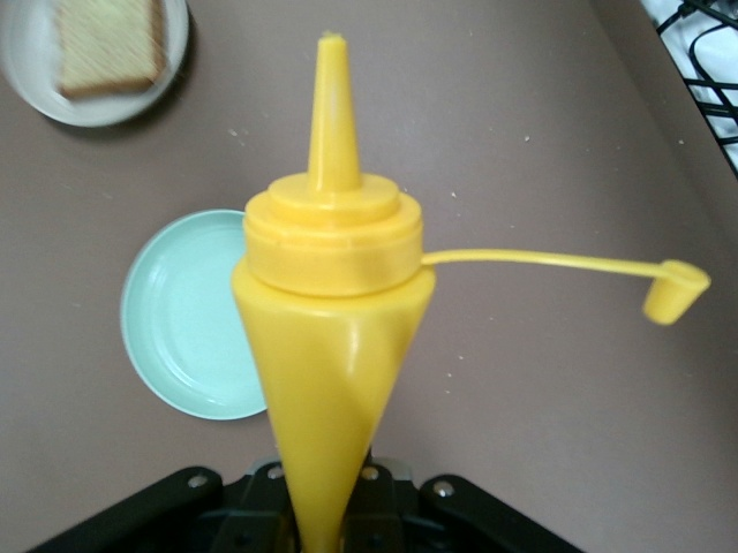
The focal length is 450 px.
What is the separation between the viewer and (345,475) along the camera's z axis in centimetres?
10.2

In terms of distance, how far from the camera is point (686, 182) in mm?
410

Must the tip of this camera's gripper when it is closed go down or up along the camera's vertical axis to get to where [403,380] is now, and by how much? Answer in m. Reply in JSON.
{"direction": "down", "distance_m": 0.039}

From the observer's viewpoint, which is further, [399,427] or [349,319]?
[399,427]

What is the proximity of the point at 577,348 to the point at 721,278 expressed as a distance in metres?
0.144

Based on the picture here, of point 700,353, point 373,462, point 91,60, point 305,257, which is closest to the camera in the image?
point 305,257

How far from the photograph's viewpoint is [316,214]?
8.5 centimetres

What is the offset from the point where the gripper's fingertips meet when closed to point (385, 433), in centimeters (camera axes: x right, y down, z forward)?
(2.4, 8.9, 26.3)

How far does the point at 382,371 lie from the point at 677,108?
0.465 meters

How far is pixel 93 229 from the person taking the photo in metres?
0.468

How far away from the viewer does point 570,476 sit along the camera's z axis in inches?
16.09

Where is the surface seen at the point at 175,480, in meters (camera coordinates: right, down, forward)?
(-0.049, 0.051, 0.112)

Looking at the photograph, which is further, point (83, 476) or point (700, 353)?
point (83, 476)

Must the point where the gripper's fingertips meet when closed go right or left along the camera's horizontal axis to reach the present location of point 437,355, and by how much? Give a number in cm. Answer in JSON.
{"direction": "right", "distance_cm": 7.3}

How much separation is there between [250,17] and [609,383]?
508mm

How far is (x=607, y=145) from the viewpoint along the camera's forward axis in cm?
41.9

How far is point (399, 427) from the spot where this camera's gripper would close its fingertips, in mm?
278

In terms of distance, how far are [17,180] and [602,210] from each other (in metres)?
0.605

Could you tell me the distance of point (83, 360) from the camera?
1.522 ft

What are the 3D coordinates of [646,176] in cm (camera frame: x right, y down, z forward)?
(25.7, -9.5, 41.4)

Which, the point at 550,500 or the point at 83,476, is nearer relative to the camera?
the point at 550,500

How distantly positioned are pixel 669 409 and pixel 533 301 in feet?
0.510

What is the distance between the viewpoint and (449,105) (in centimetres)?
43.6

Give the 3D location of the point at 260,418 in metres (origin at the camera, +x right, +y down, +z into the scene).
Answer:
(-0.111, 0.140, 0.442)

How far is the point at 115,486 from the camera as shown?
454 mm

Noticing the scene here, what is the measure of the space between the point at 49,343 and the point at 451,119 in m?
0.478

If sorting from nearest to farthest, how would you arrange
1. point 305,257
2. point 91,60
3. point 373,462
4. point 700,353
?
point 305,257 < point 373,462 < point 700,353 < point 91,60
